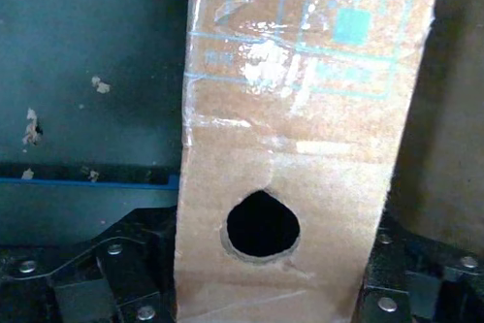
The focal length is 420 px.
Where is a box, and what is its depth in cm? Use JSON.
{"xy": [310, 9], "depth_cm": 8.8}
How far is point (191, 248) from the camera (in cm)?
10.8
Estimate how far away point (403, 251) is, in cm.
11.4
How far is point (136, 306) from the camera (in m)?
0.090
